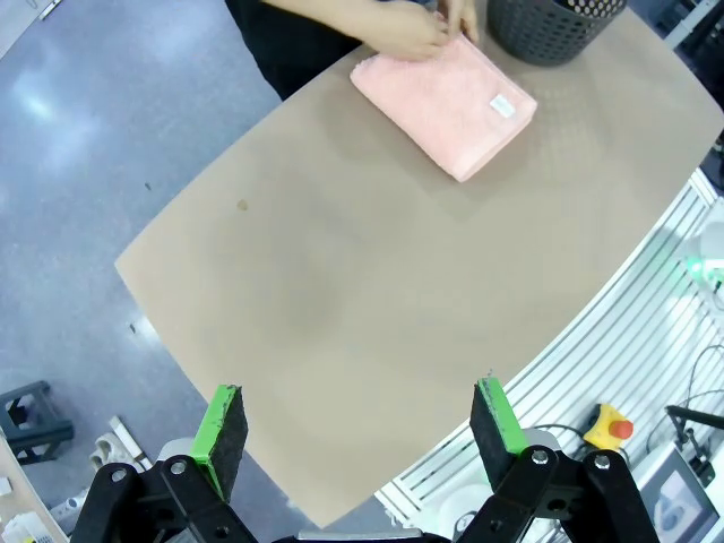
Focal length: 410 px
The depth of the spot at pixel (126, 54) is 1.71 meters.
The spot at pixel (276, 515) lies at roughly 1.47 meters from the camera.
The camera depth at the spot at pixel (545, 169) is 0.63 meters.
